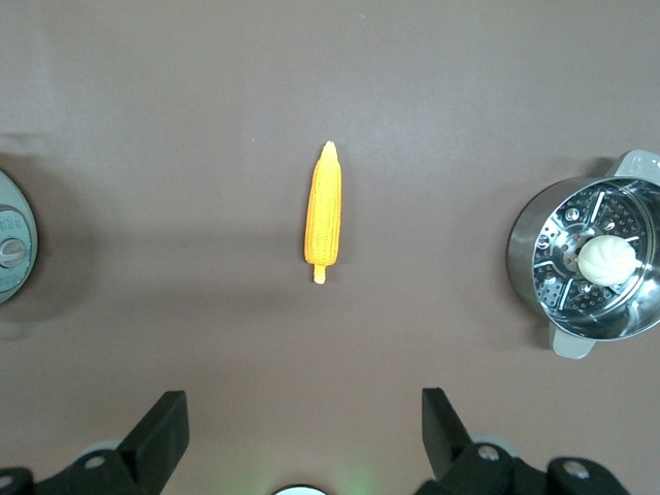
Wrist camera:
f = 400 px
What's the range from the camera to the corn at pixel (323, 211)? Roughly is fine.
Maybe 58 cm.
What's the range from the camera to point (286, 176)? Roughly is fine.
Maybe 60 cm.
What's the range from the camera to point (249, 223)? Roughly is fine.
Maybe 62 cm.
What's the range from the camera to point (24, 185)? Roughly is fine.
Maybe 60 cm.
